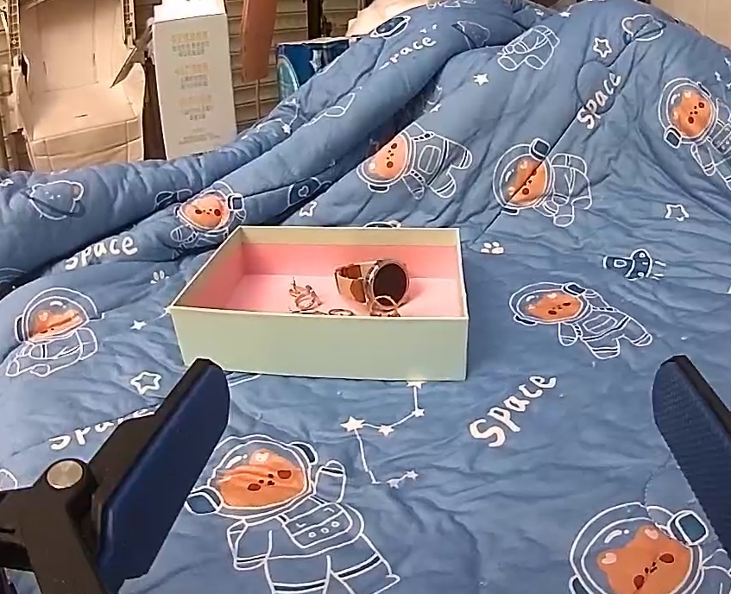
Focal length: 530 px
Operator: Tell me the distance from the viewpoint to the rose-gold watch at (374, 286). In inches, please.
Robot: 16.2 inches
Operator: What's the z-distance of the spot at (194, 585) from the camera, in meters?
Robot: 0.205 meters
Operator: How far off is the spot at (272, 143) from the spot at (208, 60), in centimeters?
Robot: 22.2 centimeters
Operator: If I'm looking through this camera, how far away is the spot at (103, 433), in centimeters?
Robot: 29.5 centimeters
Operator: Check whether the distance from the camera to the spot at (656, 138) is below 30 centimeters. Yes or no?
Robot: No
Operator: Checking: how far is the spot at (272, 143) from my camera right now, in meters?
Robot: 0.601 meters
